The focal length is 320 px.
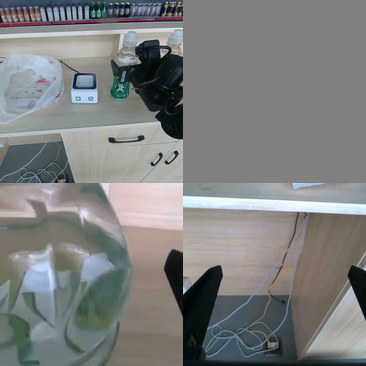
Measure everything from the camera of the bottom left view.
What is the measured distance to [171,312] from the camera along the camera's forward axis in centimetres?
33.8

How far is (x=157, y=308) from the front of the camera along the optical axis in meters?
0.341

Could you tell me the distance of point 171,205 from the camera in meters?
0.472

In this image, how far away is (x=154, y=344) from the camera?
298mm

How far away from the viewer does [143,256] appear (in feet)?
1.373

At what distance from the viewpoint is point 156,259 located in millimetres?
416

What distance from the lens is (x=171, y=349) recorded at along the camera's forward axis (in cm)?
29.5

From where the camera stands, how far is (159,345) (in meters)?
0.298
